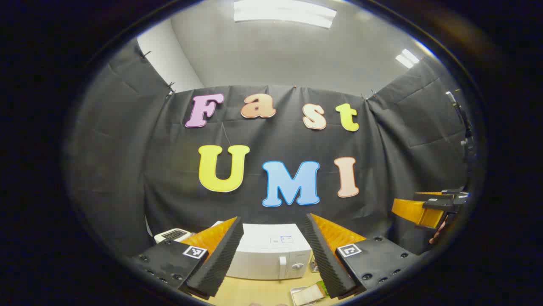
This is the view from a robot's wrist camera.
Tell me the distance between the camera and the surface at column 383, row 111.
~0.832 meters
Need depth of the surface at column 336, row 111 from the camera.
~1.006 meters
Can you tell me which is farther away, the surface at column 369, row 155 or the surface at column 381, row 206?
the surface at column 369, row 155
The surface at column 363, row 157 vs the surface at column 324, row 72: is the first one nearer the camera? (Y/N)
Y
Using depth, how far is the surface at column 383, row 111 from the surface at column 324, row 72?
~1.647 meters
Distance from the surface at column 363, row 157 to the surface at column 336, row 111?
~0.480 meters
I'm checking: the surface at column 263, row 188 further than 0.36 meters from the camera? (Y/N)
Y
